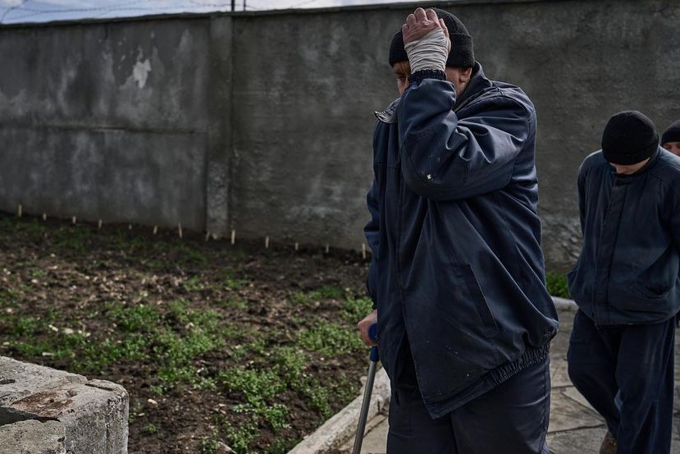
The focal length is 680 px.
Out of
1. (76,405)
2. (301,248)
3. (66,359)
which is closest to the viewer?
(76,405)

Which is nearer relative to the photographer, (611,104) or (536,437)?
(536,437)

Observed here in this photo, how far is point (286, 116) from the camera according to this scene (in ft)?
27.9

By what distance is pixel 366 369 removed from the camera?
189 inches

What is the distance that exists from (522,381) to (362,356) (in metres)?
3.05

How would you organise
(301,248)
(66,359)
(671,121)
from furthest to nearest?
(301,248) → (671,121) → (66,359)

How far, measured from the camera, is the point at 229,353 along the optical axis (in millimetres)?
4842

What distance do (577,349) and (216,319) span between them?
3.05m

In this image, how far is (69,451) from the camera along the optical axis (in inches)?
87.7

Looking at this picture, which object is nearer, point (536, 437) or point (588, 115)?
point (536, 437)

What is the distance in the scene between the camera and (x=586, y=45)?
7.09 meters

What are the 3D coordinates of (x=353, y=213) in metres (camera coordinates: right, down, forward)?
(0.16, -0.16, 8.31)

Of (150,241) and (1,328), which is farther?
(150,241)

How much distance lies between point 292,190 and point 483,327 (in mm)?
6703

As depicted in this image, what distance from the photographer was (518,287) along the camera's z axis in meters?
2.05

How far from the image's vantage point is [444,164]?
194 centimetres

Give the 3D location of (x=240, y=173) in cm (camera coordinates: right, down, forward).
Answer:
(-129, -69, 881)

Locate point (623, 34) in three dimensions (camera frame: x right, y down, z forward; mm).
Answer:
(2852, -1932, 6942)

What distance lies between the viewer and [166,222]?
9268mm

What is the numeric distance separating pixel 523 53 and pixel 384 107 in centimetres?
162

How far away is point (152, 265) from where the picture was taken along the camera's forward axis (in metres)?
7.39

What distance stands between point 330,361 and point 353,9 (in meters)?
4.73

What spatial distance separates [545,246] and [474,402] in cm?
573
